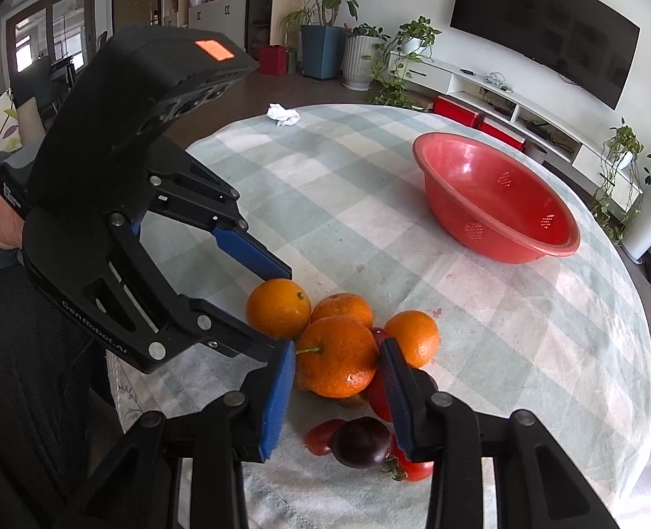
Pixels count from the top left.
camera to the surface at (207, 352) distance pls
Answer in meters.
0.16m.
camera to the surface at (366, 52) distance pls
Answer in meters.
1.79m.
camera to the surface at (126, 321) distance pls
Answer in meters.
0.09m.
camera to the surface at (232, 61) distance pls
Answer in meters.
0.08m.
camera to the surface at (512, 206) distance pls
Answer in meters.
0.29m.
